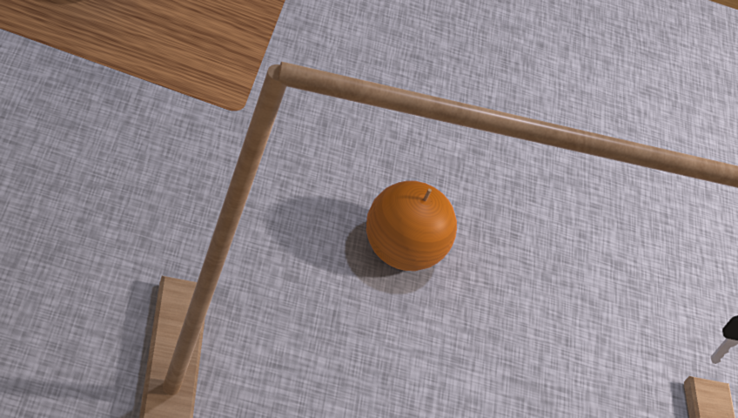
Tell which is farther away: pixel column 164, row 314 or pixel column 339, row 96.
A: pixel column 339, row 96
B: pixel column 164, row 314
B
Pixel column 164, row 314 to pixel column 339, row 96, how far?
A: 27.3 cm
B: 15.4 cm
A
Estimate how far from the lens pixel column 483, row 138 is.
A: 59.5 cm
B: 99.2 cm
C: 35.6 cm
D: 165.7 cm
B
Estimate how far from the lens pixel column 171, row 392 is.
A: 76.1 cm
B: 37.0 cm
A
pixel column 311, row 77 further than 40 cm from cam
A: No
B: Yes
B
